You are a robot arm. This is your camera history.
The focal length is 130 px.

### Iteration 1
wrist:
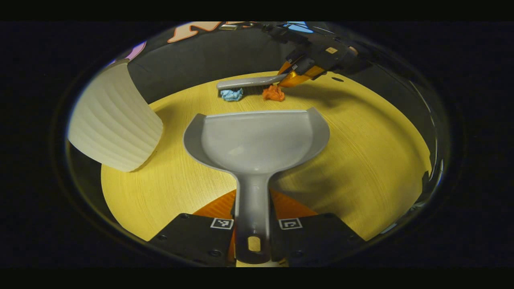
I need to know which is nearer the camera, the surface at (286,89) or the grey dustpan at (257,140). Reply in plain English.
The grey dustpan at (257,140), it seems.
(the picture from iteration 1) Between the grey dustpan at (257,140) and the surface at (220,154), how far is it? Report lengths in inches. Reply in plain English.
Around 2.4 in.

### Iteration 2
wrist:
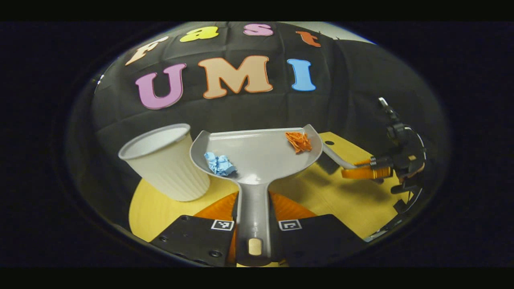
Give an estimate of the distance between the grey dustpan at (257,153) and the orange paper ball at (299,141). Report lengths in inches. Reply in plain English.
About 2.6 in apart.
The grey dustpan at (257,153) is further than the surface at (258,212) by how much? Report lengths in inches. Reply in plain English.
by 3.3 in
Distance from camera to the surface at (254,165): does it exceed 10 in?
No.
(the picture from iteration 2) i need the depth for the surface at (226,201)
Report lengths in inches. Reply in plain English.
Its depth is about 4.1 in.
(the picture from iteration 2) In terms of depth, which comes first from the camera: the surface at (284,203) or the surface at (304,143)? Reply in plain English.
It's the surface at (284,203).
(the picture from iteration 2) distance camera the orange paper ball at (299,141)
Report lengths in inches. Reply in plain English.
The camera is 7.1 in from the orange paper ball at (299,141).
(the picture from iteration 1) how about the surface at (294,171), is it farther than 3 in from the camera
Yes.
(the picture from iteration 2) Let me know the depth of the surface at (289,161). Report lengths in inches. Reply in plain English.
I'd estimate 6.8 in.
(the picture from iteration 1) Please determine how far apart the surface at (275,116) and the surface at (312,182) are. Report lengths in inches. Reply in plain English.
It comes to 5.6 in.
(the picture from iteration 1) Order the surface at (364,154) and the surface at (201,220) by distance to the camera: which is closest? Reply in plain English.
Going with the surface at (201,220).
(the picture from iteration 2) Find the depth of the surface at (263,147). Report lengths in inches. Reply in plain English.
It's roughly 7.7 in from the lens.
